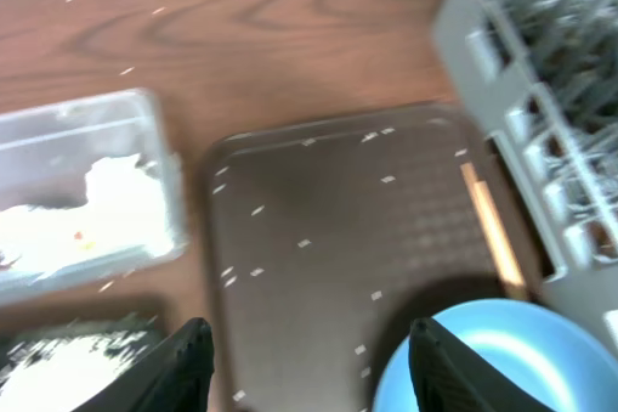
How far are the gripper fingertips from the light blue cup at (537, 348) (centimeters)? ~31.8 centimeters.
